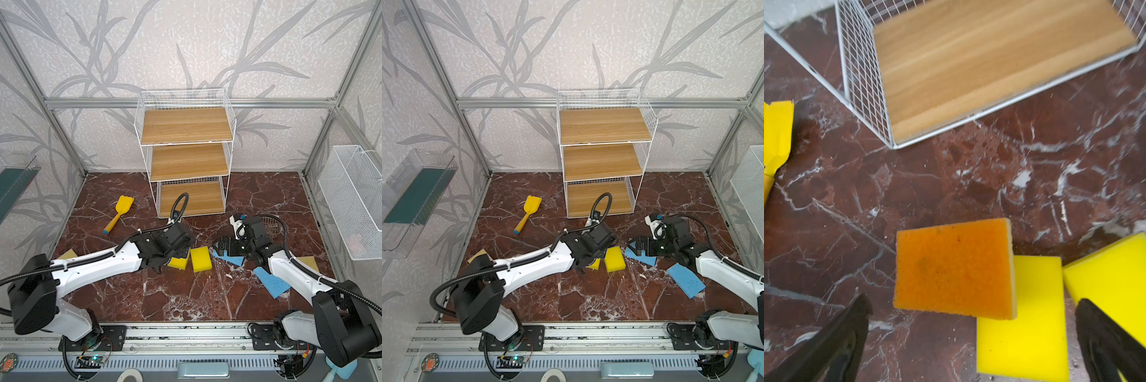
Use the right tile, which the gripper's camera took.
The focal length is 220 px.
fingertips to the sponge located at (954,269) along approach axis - 7.3 centimeters.
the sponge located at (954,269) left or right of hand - Left.
